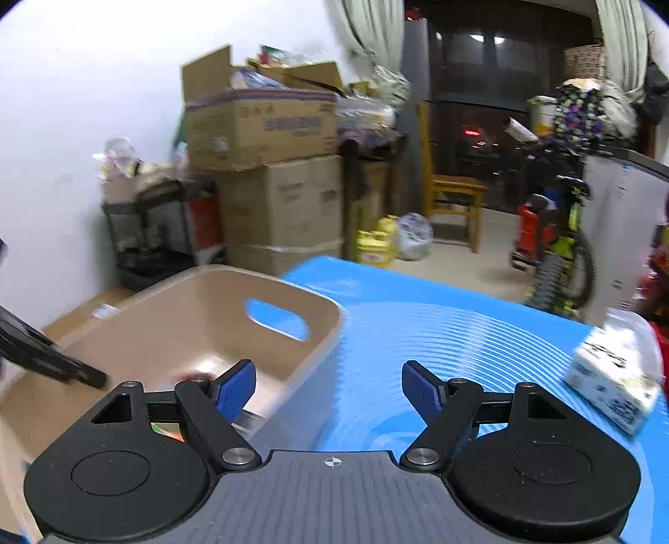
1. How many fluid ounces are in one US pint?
16 US fluid ounces
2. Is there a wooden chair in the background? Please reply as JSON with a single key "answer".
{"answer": "yes"}
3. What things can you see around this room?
I can see a beige plastic tub, a blue table surface, a pack of tissues, stacked cardboard boxes, a wooden chair, a bike, curtains and a black gripper.
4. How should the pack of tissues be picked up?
Grip it gently by its sides so that the soft pack isn't crushed and the tissue sticking out doesn't tear.
5. Looking at this photo, what's the depth of the point at (x=276, y=157) (mm)?
848 millimeters
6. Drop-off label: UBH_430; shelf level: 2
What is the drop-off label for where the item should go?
The drop-off label is UBH_430.
